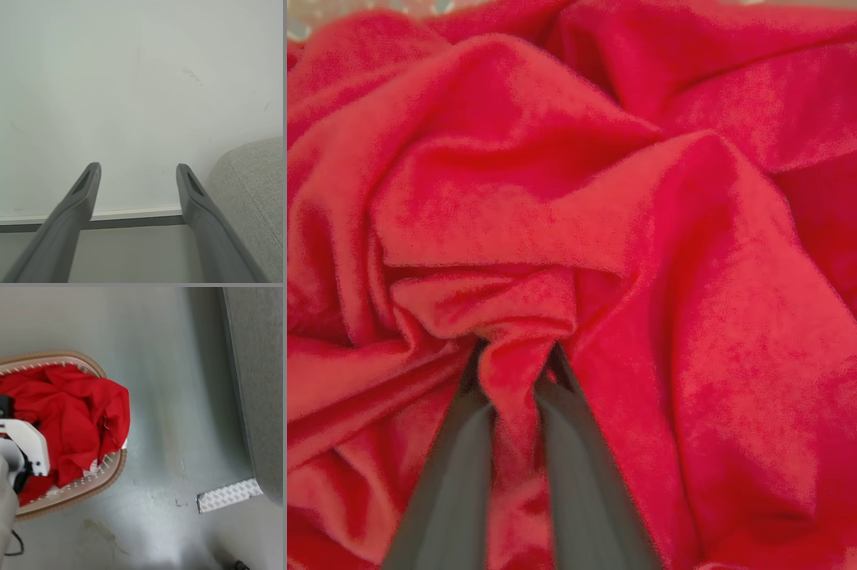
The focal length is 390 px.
Work out how far the spot at pixel (409, 173) is from the camera's viewpoint.
8.1 centimeters

What is the depth value of the spot at pixel (390, 196)?
7.9 centimeters

Compute the norm of the vector from the spot at pixel (510, 237) to the spot at pixel (383, 117).
3.7 centimeters

distance from the spot at pixel (409, 173) to the spot at pixel (422, 85)?
1.9 centimeters

How far away does the spot at pixel (422, 85) sit from the point where this was shot?
8.0 centimeters

What distance is the spot at pixel (326, 190) from the camera at?
7.3 centimeters

is the camera less than 10 centimeters away from the spot at pixel (510, 237)
Answer yes or no.
yes

